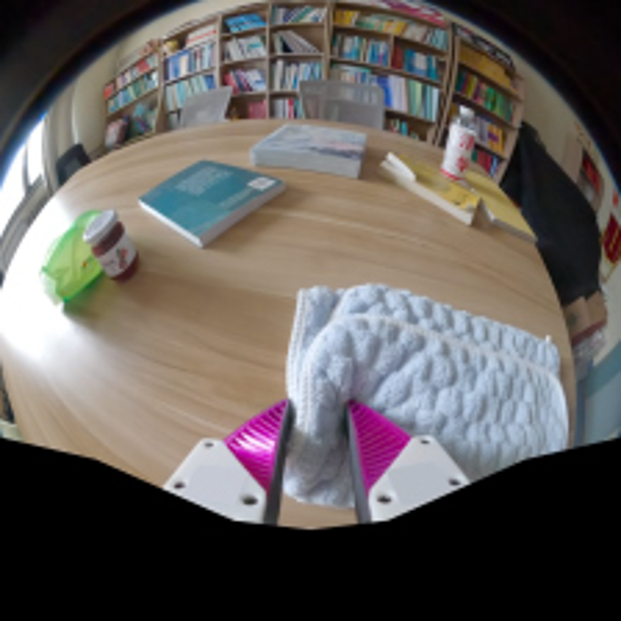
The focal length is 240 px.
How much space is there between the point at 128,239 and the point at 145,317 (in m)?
0.111

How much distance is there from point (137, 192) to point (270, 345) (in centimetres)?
50.5

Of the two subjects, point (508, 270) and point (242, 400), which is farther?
point (508, 270)

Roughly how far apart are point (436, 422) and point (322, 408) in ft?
0.301

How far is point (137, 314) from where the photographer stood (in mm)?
232

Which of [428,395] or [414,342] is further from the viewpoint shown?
[414,342]

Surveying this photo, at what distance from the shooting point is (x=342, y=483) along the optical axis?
0.438ft

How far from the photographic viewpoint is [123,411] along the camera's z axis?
17.0 cm

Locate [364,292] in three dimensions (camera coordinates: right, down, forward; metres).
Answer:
(0.050, -0.017, 0.224)

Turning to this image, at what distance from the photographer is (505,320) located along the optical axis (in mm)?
249

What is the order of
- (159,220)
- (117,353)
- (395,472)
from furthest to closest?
(159,220)
(117,353)
(395,472)

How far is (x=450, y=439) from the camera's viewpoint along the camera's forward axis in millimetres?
144

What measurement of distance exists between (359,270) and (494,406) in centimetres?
21.1

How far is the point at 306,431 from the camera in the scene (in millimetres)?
134

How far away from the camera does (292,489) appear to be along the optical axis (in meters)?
0.133

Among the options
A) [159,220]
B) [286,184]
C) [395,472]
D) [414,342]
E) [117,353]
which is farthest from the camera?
[286,184]

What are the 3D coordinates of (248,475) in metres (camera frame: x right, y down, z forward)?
(-0.024, 0.064, 0.076)

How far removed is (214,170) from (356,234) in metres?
0.301

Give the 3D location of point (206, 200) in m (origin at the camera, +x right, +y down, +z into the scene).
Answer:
(-0.159, -0.166, 0.319)

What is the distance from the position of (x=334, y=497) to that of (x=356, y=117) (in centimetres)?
144.0

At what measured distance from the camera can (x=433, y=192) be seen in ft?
1.203

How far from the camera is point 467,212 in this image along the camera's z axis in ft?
1.125

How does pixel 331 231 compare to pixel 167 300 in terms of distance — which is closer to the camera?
pixel 167 300
